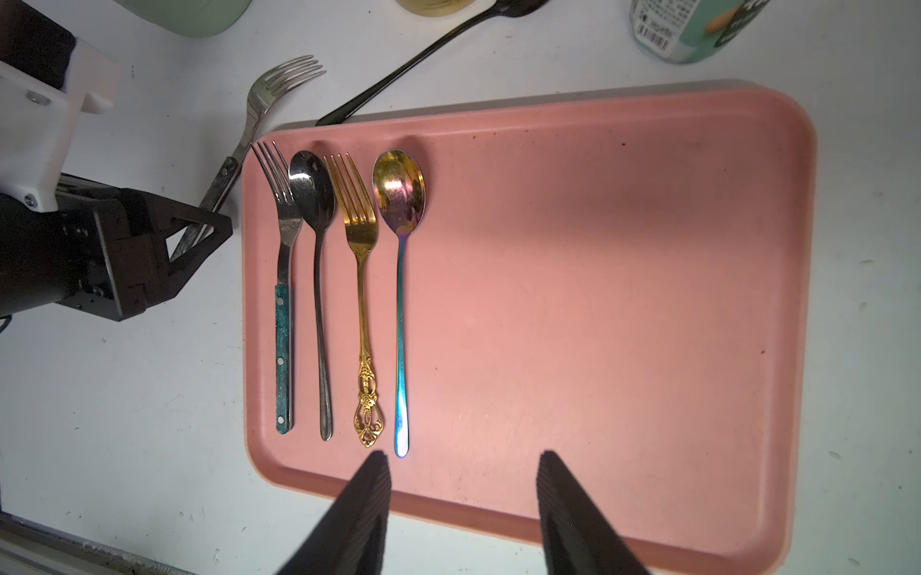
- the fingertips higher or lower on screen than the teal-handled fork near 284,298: lower
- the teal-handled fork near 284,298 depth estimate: 261mm
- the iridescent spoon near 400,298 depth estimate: 242mm
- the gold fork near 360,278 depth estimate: 250mm
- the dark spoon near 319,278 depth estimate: 259mm
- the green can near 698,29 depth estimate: 166mm
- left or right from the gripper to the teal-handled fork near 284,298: left
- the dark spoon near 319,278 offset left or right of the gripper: left 116mm
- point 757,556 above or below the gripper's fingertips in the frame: below
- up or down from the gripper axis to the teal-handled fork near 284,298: down
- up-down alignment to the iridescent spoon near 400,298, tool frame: down 29mm
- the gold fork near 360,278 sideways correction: left 80mm
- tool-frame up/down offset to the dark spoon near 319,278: down 23mm
